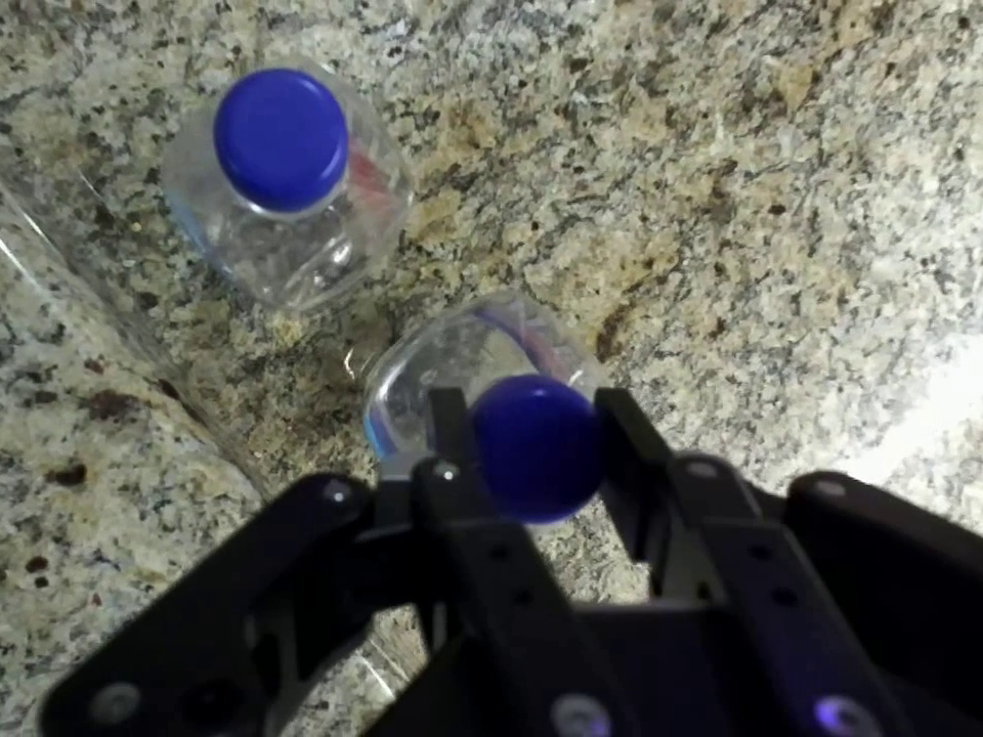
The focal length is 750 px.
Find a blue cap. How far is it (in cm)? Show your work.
Position in the image: (538, 456)
Endpoints: (527, 374), (552, 522)
Apparent span = sqrt((552 - 527)**2 + (522 - 374)**2) = 150 px
True span ~ 3.2 cm
Distance from the camera = focal length * true span / apparent span = 750 * 3.2 / 150 = 16.0 cm
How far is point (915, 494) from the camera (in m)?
0.383
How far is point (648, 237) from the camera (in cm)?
36.2
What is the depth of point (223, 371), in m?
0.344
